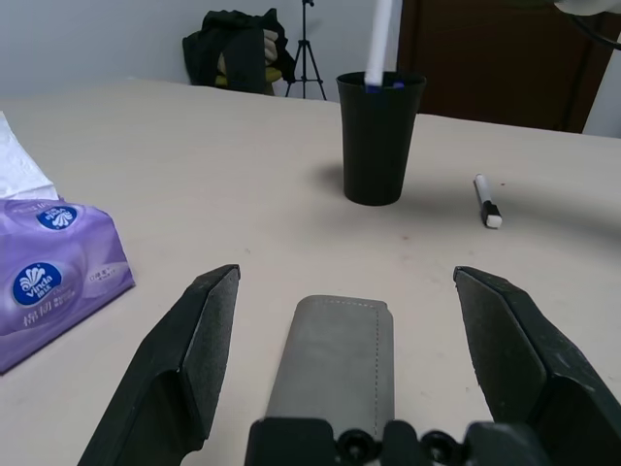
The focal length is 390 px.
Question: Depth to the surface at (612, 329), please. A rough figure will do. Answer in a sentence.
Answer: The surface at (612, 329) lies at roughly 23 centimeters from the camera.

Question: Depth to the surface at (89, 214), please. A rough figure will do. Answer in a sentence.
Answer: The surface at (89, 214) lies at roughly 24 centimeters from the camera.

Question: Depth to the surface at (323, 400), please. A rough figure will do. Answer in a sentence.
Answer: The surface at (323, 400) lies at roughly 17 centimeters from the camera.

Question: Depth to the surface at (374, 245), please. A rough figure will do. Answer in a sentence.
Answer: The surface at (374, 245) lies at roughly 32 centimeters from the camera.

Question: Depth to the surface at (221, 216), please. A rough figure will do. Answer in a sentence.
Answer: The surface at (221, 216) lies at roughly 36 centimeters from the camera.

